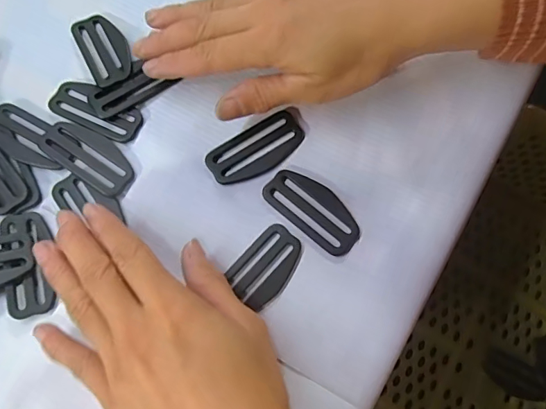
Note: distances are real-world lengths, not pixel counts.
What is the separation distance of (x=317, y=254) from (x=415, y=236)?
0.06m

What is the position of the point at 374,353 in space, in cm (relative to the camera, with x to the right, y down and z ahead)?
(5.3, 7.8, 23.6)

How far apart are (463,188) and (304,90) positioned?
0.354ft

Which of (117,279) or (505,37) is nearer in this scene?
(117,279)

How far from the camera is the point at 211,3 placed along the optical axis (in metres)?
0.26

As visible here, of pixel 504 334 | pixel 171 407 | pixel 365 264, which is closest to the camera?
pixel 171 407

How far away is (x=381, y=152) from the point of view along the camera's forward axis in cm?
27.0

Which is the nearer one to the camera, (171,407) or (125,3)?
(171,407)

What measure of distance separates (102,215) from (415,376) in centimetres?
28.5

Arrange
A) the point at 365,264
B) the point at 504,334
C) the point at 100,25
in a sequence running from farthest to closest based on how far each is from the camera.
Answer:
1. the point at 504,334
2. the point at 100,25
3. the point at 365,264

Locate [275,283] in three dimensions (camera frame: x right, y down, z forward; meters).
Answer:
(0.002, 0.044, 0.251)

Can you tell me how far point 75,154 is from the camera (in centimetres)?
27.5

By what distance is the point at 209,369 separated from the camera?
0.18m

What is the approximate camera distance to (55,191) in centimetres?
27.0

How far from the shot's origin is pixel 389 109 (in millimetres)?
278

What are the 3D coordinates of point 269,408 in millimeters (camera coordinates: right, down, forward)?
(-1, 84, 186)

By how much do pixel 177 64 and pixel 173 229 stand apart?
0.09m

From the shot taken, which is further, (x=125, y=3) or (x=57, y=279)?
(x=125, y=3)

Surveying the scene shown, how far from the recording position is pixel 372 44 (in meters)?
0.23

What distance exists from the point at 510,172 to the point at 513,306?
0.390 feet

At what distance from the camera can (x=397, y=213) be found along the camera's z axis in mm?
259

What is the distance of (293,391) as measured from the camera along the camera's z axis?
0.783 feet

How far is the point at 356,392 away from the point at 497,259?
0.24m
